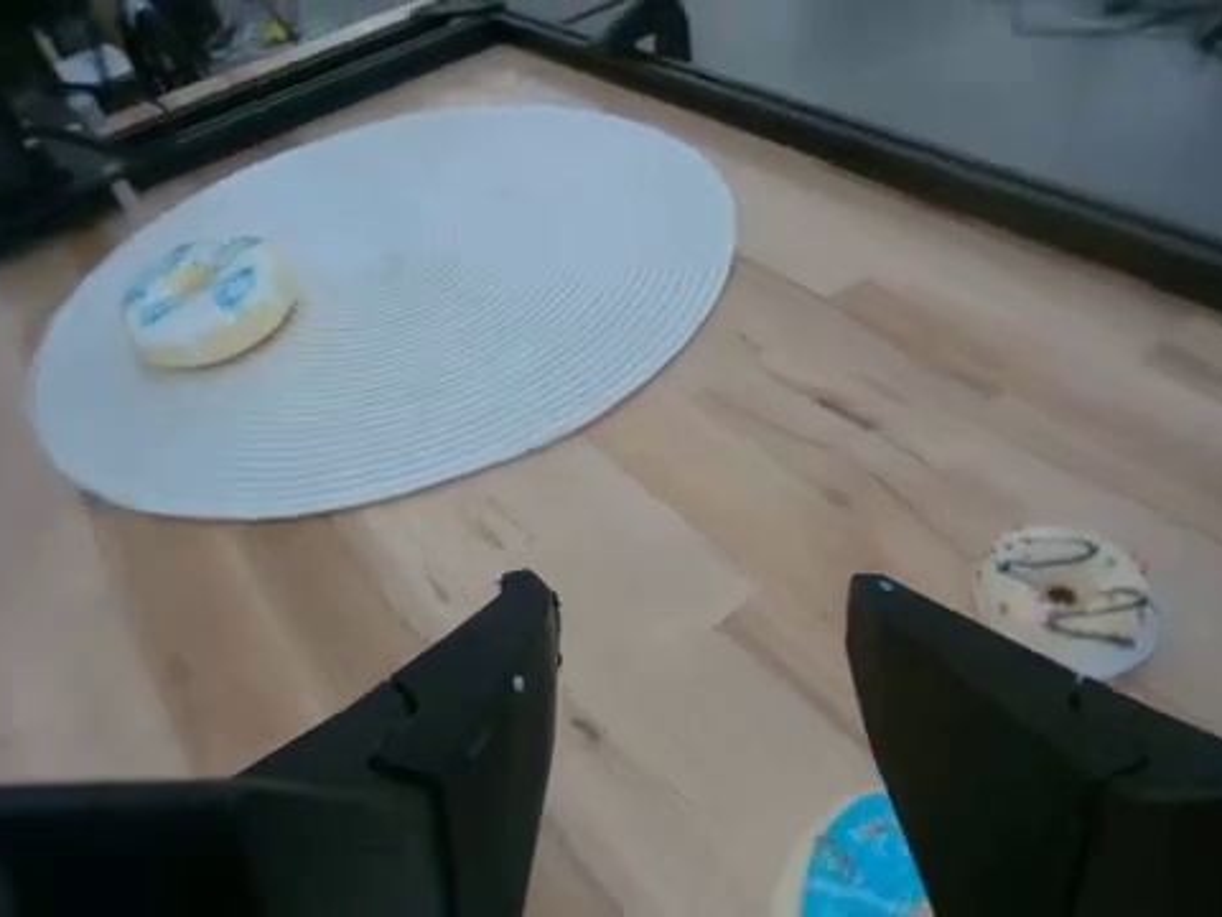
**Would a robot that picked up the cream donut @ (1062, 599) and carried it to the blue-and-white iced donut @ (212, 301) need to move it farther from the camera or closer to the camera?**
farther

**Suppose the fingers open to 40 millimeters. Is the blue-and-white iced donut @ (212, 301) too wide to slip between them?**
yes

**The blue-and-white iced donut @ (212, 301): which way does the blue donut @ (866, 854) have to move to get there, right or left?**
left

**Look at the blue-and-white iced donut @ (212, 301). Is the blue donut @ (866, 854) farther from the camera than that, or closer?**
closer

